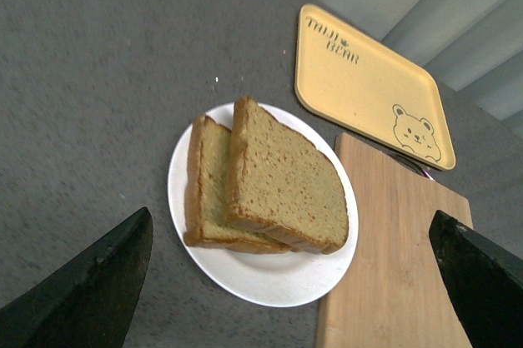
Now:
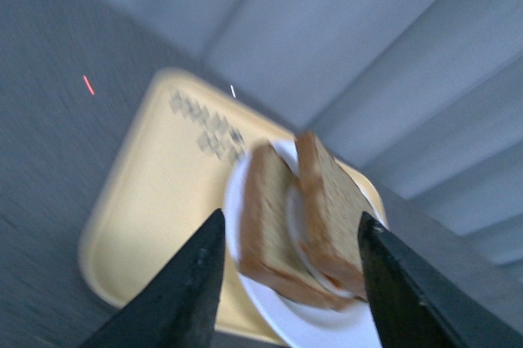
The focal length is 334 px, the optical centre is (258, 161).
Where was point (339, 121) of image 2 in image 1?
[407, 34]
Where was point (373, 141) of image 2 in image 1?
[431, 45]
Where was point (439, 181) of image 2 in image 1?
[481, 71]
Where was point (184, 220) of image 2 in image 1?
[332, 86]
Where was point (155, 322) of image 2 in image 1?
on the gripper
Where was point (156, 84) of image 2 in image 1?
[300, 17]
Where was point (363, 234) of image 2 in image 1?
on the gripper
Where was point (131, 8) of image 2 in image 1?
out of view
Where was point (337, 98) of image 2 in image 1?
[406, 16]
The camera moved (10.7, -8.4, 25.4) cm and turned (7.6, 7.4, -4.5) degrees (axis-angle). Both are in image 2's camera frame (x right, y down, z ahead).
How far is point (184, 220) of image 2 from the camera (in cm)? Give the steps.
Match in image 1: (332, 86)
Lens distortion: small
Corrected for the turn = (332, 86) rotated by (-7.6, -7.4, 4.5) degrees = (290, 137)
Disparity in x = 290 - 184 = 106 px
Pixels from centre = 290 - 258 = 32 px
Depth = (focal length * move right - pixels from centre * move ahead) / disparity = (334 * 10.7 - 32 * 25.4) / 106 = (3573.8 - 812.8) / 106 = 2761 / 106 = 26.0 cm
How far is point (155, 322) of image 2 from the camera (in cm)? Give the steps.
Match in image 1: it moves with the camera, so can't triangulate
Depth ≈ 6.1 cm
